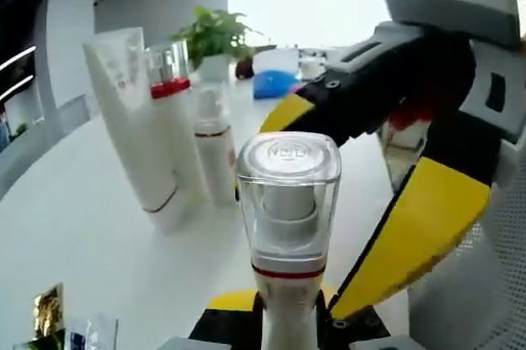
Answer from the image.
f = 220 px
Which of the potted plant or the red-collared bottle @ (170, 98) is the shorter distance from the camera?

the red-collared bottle

Does the smaller white bottle @ (212, 144) surpass 1 centimeter in width?

yes

What is the true 3D distance from the smaller white bottle @ (212, 144) to the red-collared bottle @ (170, 98)? Roughly is fine.

~6 centimeters

Which has the larger depth value, the smaller white bottle @ (212, 144) or the tall white tube?

the smaller white bottle

Judging from the image, how far is the potted plant @ (214, 32) from the tall white tube @ (132, 119)? Roughly is fine.

~82 centimeters

